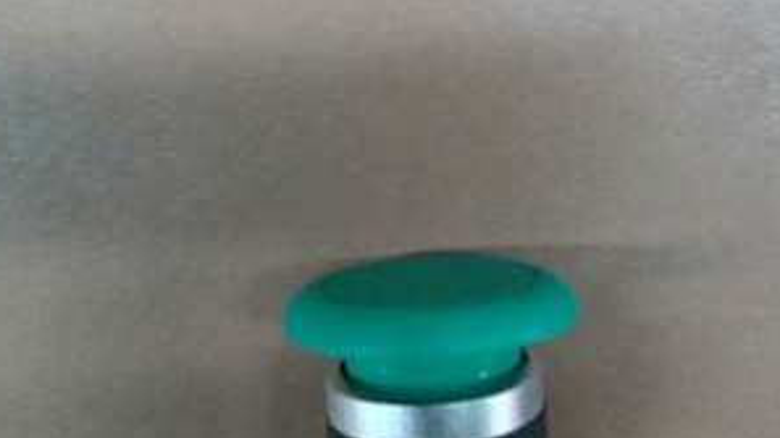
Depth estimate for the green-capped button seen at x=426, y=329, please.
roughly 4.9 in
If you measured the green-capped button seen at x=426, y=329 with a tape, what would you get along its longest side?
roughly 1.4 in
